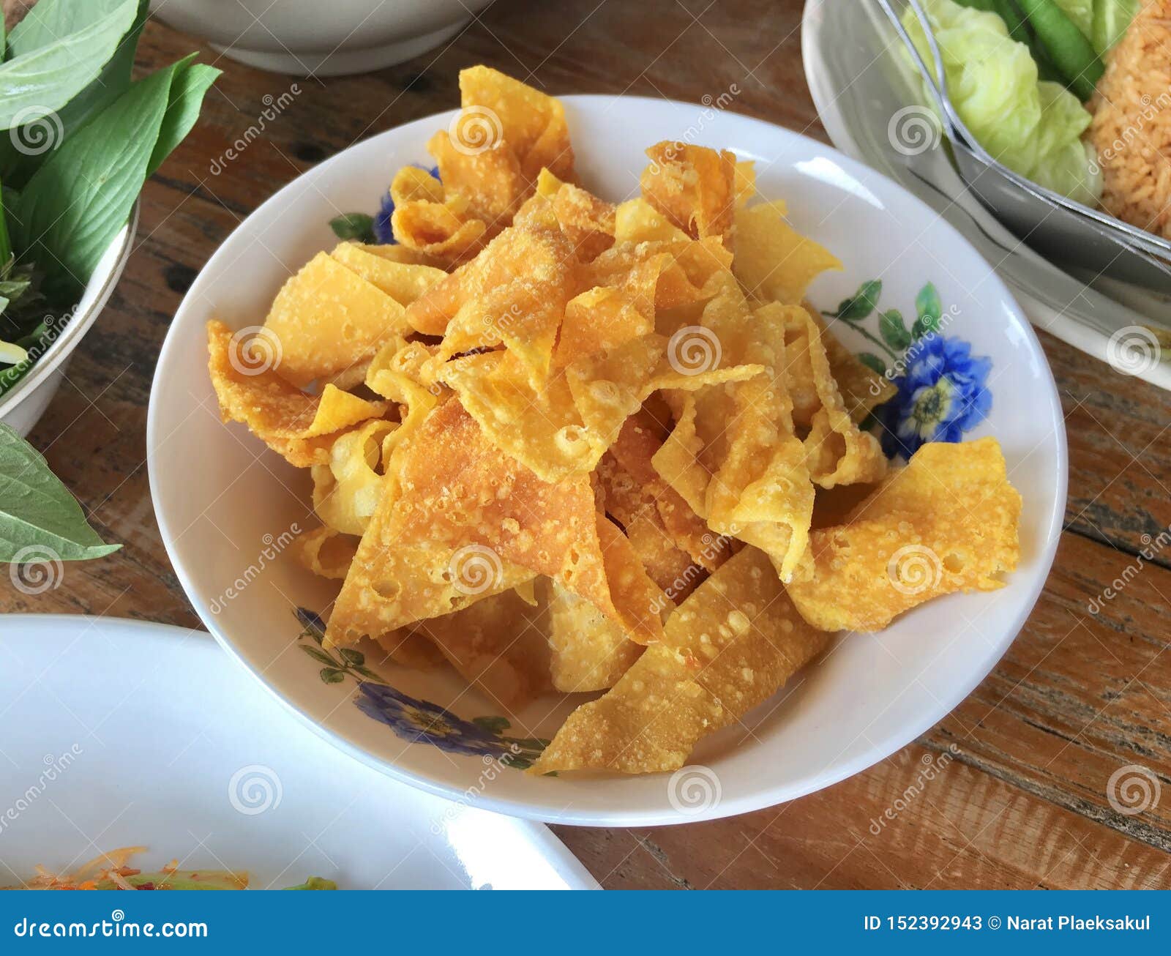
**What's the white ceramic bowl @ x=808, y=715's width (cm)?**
Around 21.2 centimeters across.

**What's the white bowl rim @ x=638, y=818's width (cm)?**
Around 19.1 centimeters across.

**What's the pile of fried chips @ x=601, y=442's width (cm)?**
Around 17.5 centimeters across.

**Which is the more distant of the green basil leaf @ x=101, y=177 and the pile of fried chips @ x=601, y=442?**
the green basil leaf

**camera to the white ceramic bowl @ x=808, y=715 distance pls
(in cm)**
Approximately 34.6 centimeters.

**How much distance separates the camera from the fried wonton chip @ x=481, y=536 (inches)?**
It's 13.5 inches away.

